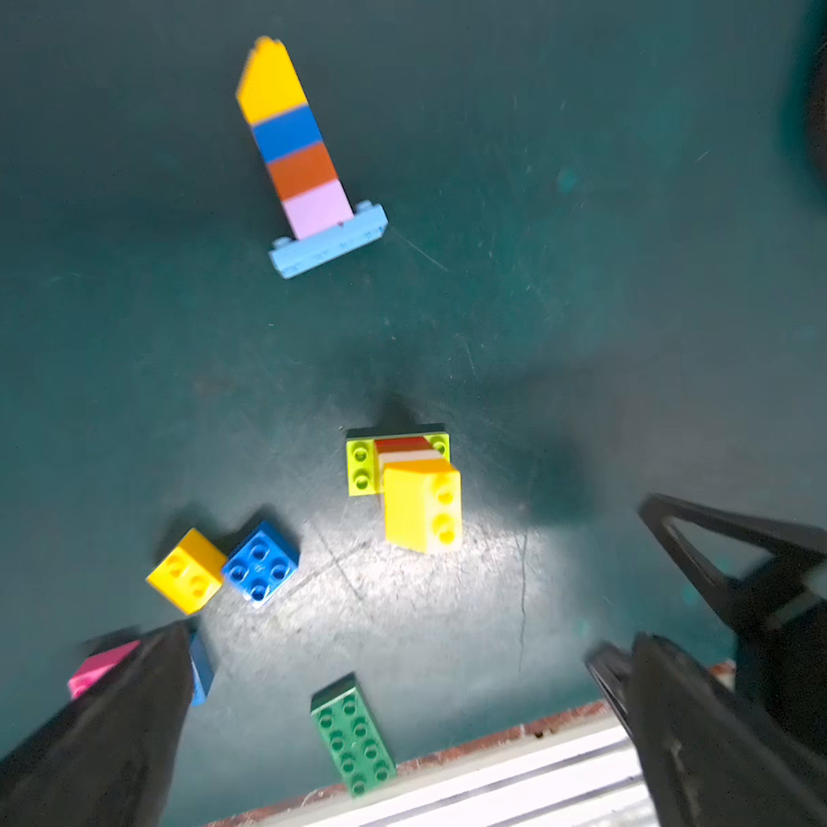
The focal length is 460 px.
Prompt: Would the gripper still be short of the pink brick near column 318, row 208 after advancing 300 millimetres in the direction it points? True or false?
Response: False

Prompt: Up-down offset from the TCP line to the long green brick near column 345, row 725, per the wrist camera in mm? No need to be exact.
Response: Down 217 millimetres

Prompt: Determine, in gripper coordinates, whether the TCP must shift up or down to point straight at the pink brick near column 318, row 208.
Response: Up

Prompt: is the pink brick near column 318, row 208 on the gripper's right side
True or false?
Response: False

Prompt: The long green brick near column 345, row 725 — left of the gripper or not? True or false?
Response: True

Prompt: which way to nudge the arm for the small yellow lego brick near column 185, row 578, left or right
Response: Left

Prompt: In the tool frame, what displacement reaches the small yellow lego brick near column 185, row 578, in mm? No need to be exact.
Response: Left 124 millimetres, down 108 millimetres, forward 125 millimetres

